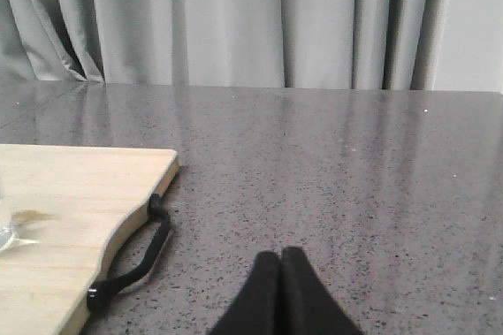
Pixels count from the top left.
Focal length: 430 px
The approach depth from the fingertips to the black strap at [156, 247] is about 132 mm.
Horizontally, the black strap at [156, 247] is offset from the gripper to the left.
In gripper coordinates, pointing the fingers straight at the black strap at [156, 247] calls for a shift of 77 mm left and 71 mm down.
